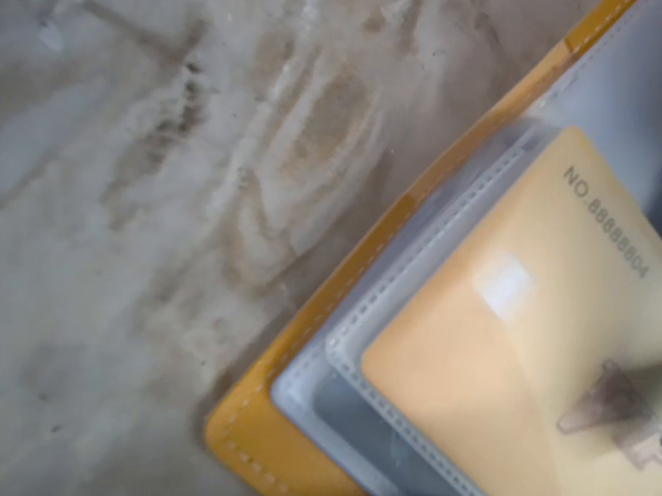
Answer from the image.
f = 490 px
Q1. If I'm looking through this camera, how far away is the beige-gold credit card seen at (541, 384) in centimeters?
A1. 8.1cm

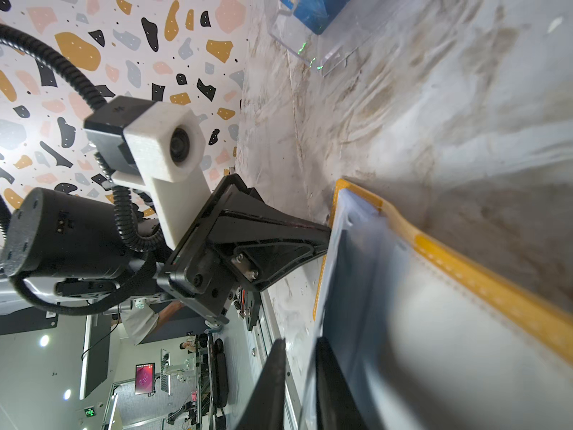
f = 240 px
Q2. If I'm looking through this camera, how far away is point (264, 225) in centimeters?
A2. 16.4cm

